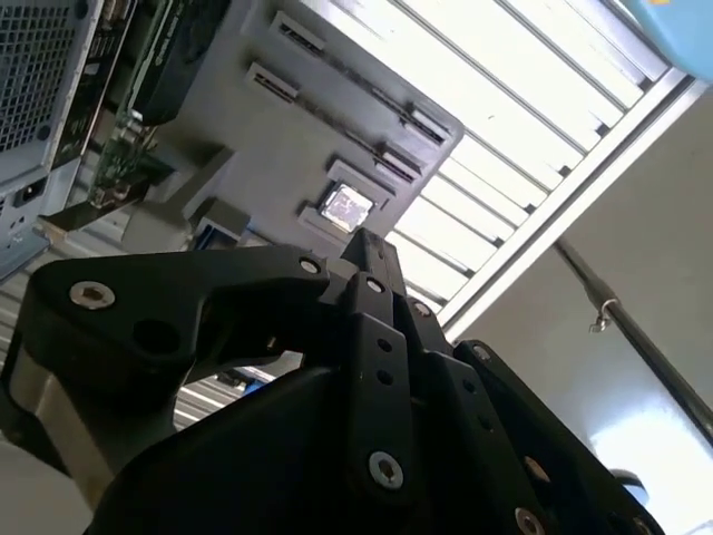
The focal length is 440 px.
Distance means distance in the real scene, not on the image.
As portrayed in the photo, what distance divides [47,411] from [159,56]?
0.24 meters

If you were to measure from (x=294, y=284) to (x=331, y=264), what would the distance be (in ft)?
0.09

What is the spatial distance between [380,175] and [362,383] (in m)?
0.29

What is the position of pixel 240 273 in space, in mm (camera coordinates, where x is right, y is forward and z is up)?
(-25, 95, -1)

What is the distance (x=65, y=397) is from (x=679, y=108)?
415 millimetres

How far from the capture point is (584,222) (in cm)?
122.8

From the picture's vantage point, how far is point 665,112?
330 millimetres

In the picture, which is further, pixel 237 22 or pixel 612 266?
pixel 612 266

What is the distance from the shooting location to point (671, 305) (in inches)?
53.56

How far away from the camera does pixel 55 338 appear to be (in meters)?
0.07

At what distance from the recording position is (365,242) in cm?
15.0

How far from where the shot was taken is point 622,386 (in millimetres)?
1557

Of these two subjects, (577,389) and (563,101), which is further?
(577,389)

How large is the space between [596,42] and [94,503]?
378 millimetres

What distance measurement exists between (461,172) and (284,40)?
0.552 ft

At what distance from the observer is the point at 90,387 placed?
0.07 meters

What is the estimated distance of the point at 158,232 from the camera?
0.771ft

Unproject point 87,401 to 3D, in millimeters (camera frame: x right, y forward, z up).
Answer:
(-41, 66, -21)

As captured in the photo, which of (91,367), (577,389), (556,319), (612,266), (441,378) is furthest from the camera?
(577,389)

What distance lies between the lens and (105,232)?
1.305ft

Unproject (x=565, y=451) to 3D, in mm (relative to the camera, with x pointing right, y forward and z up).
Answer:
(42, 87, -37)

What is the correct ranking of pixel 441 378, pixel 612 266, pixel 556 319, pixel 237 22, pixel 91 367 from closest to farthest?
pixel 91 367 < pixel 441 378 < pixel 237 22 < pixel 612 266 < pixel 556 319

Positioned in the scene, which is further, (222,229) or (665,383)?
(665,383)
